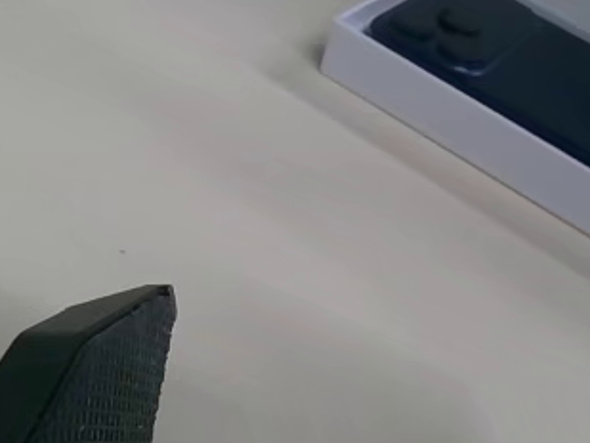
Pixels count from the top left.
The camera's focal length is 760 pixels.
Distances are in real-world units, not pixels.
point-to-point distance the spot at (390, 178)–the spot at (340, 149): 19 mm
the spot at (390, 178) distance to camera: 236 mm
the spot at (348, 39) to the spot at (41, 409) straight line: 203 mm
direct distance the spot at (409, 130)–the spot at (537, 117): 45 mm
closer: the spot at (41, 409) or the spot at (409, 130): the spot at (41, 409)
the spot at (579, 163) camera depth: 220 mm
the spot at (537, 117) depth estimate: 230 mm
